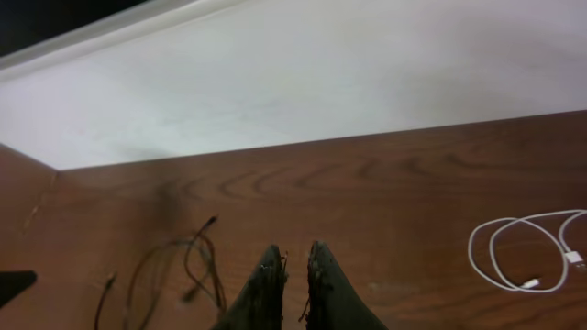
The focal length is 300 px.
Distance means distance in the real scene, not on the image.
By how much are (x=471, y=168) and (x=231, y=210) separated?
498mm

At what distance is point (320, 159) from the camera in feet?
2.19

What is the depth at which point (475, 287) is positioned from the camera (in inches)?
17.64

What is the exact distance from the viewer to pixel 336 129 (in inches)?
25.38

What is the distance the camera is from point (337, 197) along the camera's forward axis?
605mm

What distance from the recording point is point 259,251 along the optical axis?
2.001 feet

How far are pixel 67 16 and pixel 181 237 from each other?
0.50 m

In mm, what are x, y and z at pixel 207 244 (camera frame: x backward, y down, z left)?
(-664, 181, 185)

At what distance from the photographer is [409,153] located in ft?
1.95

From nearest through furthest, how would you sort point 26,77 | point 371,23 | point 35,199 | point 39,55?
point 371,23 → point 39,55 → point 26,77 → point 35,199

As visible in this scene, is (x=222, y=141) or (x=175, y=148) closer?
(x=222, y=141)

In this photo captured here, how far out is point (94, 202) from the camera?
88.7 cm

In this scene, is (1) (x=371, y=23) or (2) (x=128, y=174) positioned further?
(2) (x=128, y=174)

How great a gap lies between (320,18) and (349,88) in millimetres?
148

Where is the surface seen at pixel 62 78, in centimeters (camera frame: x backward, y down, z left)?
(-59.7, -17.3, 46.1)

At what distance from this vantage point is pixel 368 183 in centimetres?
59.5

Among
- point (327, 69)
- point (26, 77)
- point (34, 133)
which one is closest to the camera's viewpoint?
point (327, 69)

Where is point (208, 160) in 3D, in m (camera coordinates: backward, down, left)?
(-0.791, -0.007, 0.218)

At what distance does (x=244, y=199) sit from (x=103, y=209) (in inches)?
18.46

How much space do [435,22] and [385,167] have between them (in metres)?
0.28

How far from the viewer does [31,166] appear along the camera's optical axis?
979mm

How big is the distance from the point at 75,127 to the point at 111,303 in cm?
44.9

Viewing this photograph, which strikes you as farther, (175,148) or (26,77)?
(175,148)
